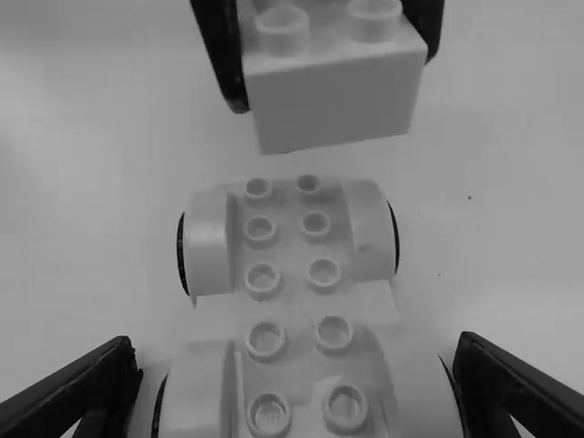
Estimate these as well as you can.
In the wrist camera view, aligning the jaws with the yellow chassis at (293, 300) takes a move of 0.1cm to the left and 1.4cm up.
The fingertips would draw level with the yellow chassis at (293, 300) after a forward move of 0.5cm.
